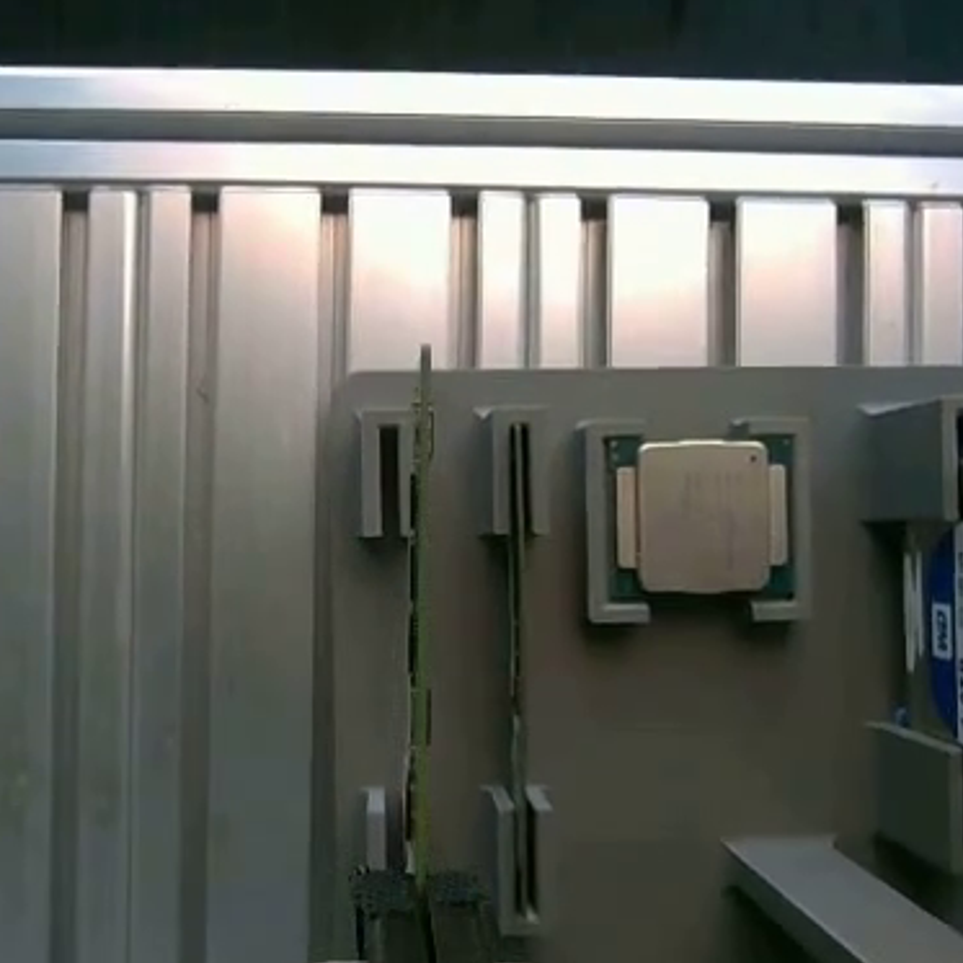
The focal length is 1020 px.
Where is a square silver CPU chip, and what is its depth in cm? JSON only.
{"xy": [706, 512], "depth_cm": 28.9}
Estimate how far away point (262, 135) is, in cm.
31.6
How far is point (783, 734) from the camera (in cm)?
30.2
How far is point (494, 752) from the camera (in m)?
0.30
